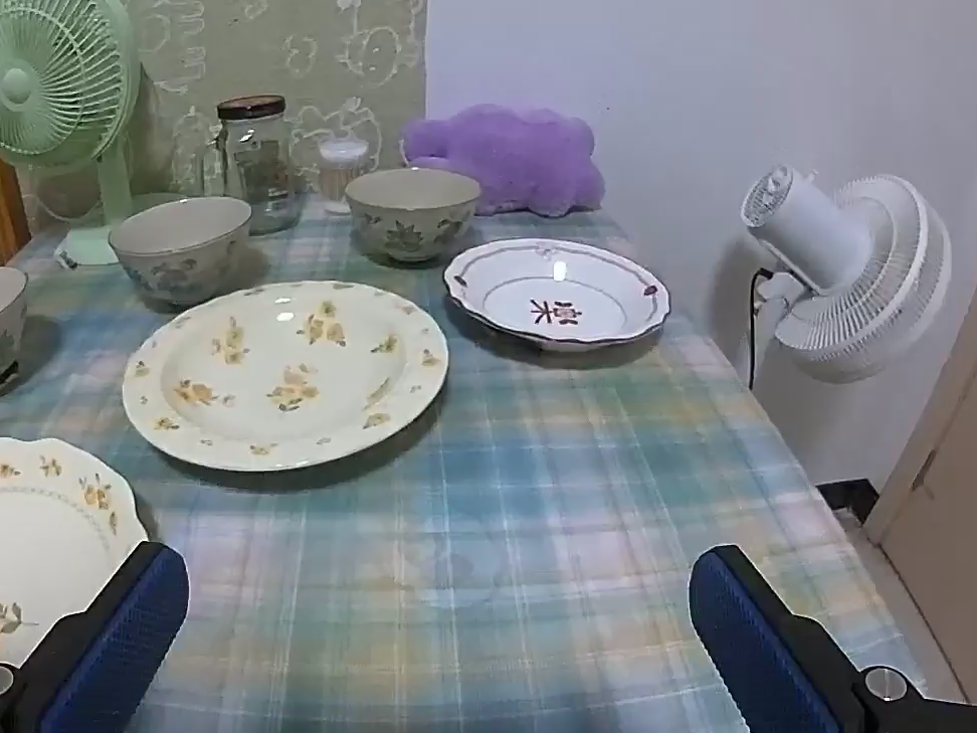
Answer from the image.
1. Nudge the white floor fan at (x=862, y=287) a little rightward in the picture: are the green fan at (x=47, y=63) and the white floor fan at (x=862, y=287) then closer together or further apart?
further apart
2. If the green fan at (x=47, y=63) is ranked as less distant from the camera than the purple plush, is that ranking wrong or correct?
correct
3. Were the photo printed and hung upside down on a wall, which of the white floor fan at (x=862, y=287) or the purple plush would be seen nearer the floor?
the purple plush
4. Sweeping across the picture rightward, which of the white floor fan at (x=862, y=287) or the purple plush gets touched first?
the purple plush
5. If someone looked at this image through the back of the sheet, on which side of the purple plush would they see the green fan at (x=47, y=63), right or left?
right
6. Scanning this photo from top to bottom, which of the purple plush or the white floor fan at (x=862, y=287) do you reach last?
the white floor fan
